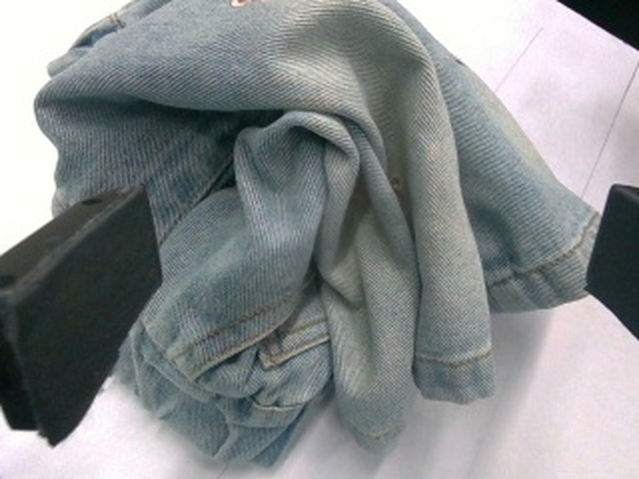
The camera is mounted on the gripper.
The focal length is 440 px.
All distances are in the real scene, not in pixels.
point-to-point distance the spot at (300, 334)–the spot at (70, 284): 9.8 cm
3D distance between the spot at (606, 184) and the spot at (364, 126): 26.0 cm
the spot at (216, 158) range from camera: 17.3 cm
